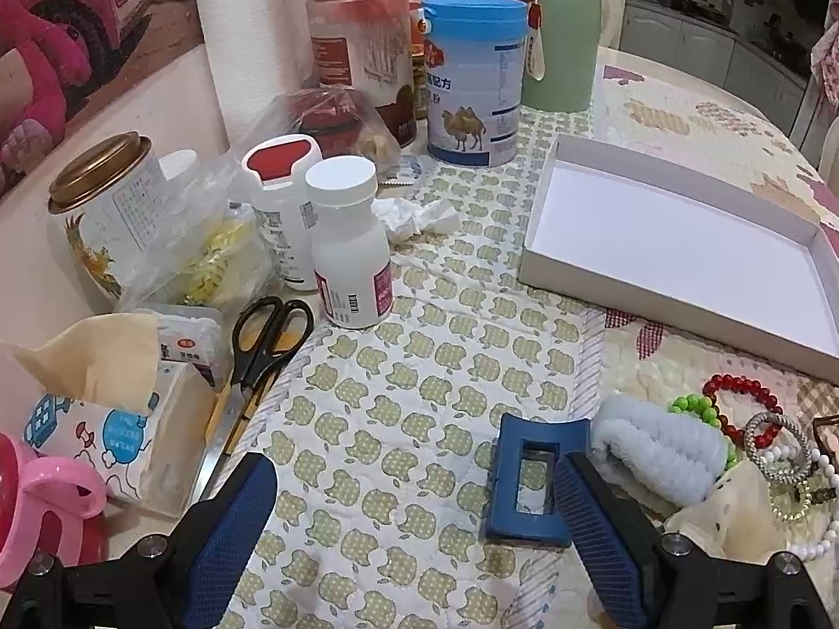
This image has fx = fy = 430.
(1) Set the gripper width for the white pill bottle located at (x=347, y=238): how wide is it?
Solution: about 1.8 in
